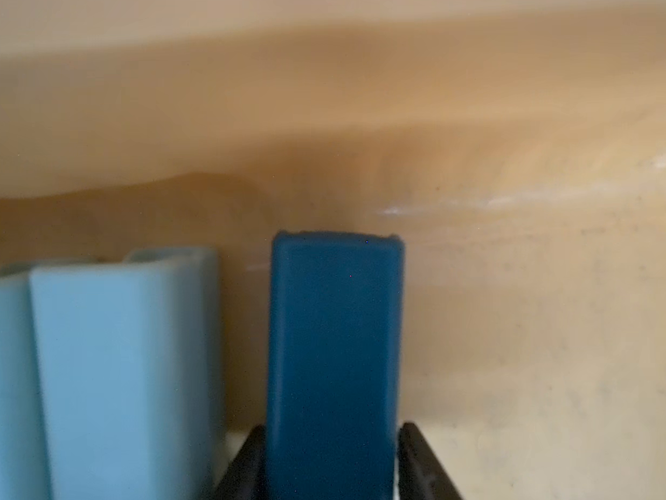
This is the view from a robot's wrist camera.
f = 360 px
> How far back from the lens is the teal bar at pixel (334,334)? Use mm.
78 mm
> Tell me how to nudge the arm so it's aiming right at the teal bar. Use mm.
left: 1 mm, then up: 33 mm
